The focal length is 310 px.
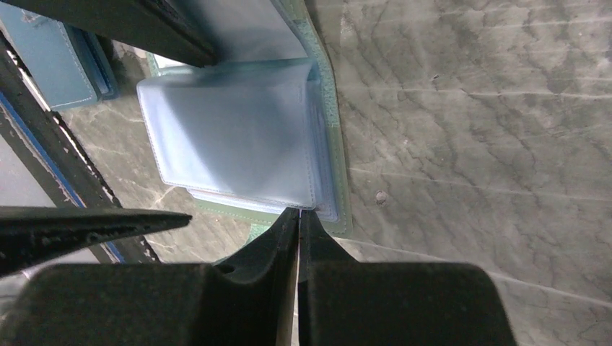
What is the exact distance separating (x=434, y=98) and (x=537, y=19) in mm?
34

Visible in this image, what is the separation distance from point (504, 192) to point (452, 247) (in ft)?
0.109

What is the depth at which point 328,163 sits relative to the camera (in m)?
0.134

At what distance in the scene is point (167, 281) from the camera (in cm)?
3.2

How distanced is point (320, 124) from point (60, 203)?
321mm

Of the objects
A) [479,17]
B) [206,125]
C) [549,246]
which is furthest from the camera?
[206,125]

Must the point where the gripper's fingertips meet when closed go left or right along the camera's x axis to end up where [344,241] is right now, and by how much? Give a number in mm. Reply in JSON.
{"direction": "right", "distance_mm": 22}

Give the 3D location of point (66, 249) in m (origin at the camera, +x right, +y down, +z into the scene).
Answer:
(-0.067, 0.021, 0.084)

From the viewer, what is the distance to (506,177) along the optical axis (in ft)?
0.353

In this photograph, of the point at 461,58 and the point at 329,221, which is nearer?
the point at 461,58

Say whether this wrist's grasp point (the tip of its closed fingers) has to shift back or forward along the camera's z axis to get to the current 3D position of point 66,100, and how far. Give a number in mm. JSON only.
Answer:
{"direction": "forward", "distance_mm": 28}

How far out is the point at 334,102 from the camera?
0.404 feet

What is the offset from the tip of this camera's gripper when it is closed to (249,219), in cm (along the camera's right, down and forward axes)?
(-3.1, 1.0, 3.5)

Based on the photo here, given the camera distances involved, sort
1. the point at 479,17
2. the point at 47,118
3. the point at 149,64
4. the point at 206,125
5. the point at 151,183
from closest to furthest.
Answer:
the point at 479,17 → the point at 206,125 → the point at 149,64 → the point at 151,183 → the point at 47,118

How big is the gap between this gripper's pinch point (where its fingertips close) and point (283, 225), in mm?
38

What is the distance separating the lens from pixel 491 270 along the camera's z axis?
0.127 metres

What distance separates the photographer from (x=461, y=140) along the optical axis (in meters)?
0.109

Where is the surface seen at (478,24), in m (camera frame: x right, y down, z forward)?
(0.049, -0.043, 0.091)

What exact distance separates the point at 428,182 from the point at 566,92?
0.167ft

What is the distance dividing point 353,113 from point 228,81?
0.173 ft

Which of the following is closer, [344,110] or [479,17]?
[479,17]

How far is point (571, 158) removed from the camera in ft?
0.315

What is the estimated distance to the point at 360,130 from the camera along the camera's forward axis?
0.125 metres

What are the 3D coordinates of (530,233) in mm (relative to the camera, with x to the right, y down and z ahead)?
(79, 22, 113)

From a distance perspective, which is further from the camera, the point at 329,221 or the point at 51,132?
the point at 51,132

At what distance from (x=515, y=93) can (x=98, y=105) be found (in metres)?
0.234

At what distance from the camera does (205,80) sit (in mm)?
134
